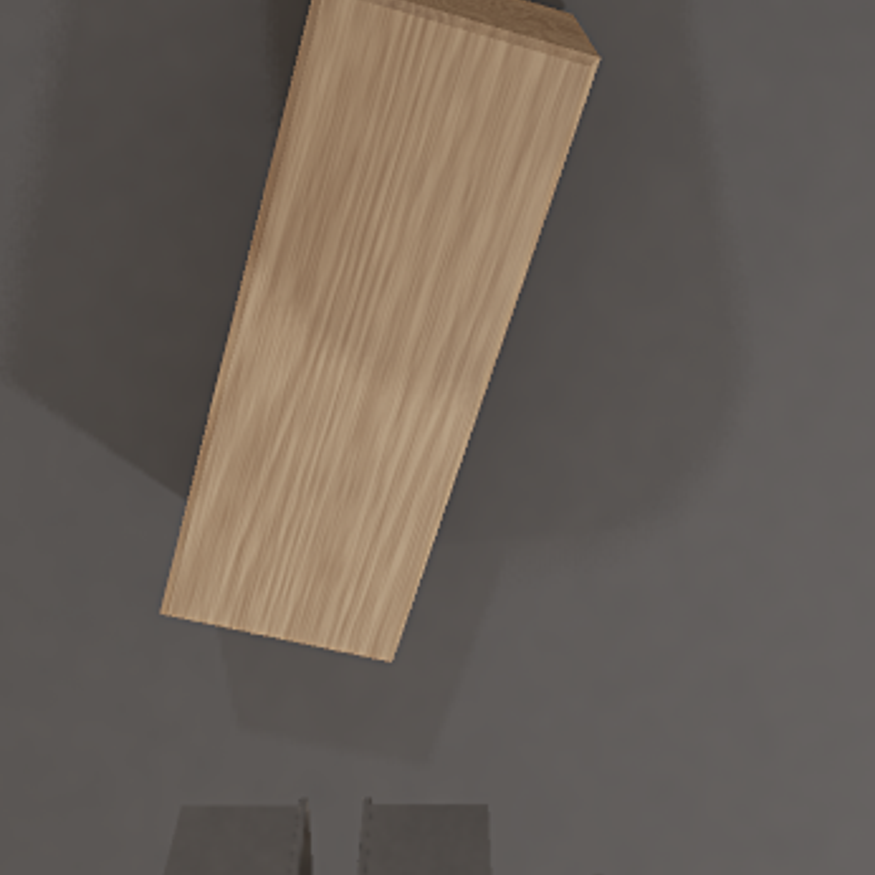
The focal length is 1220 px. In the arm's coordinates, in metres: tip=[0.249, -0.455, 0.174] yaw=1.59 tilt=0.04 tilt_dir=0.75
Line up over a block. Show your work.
Block: at (375, 299)
Going straight down, the gripper lands at: (369, 380)
Error right in the picture ≈ 0.001 m
Error up in the picture ≈ 0.015 m
Picture right, in the arm's axes = (cos(yaw), sin(yaw)) = (cos(1.59), sin(1.59)) = (-0.019, 1.000)
Picture up, in the arm's axes = (-sin(yaw), cos(yaw)) = (-1.000, -0.019)
Move = error right · picture right + error up · picture up = 0.001 · (-0.019, 1.000) + 0.015 · (-1.000, -0.019) = (-0.015, 0.001) m
Target = tip + move = (0.249, -0.455) + (-0.015, 0.001) = (0.234, -0.454) m
Length of the move = √((-0.015)² + 0.001²) = 0.015 m
Lined up before moving (within 0.02 m)? 0.015 < 0.02, so yes
